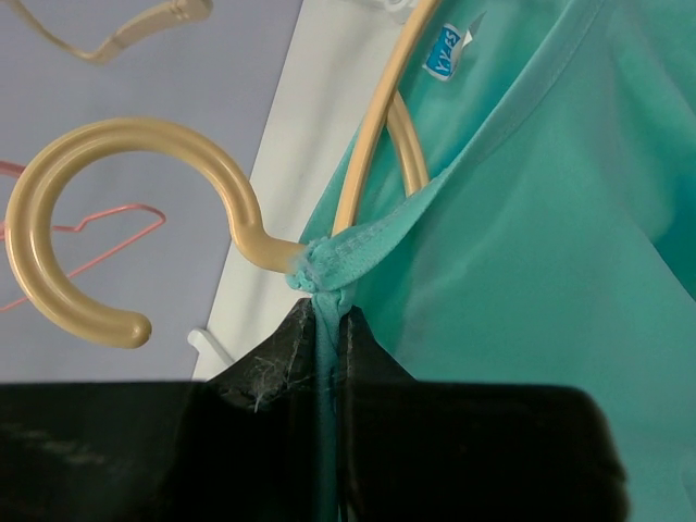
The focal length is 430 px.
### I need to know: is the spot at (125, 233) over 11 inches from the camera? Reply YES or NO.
YES.

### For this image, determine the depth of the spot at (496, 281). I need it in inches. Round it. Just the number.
7

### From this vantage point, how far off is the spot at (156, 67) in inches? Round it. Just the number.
25

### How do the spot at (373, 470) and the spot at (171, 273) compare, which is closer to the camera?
spot at (373, 470)

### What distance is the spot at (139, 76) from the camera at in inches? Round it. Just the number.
25

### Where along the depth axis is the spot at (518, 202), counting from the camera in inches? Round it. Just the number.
7

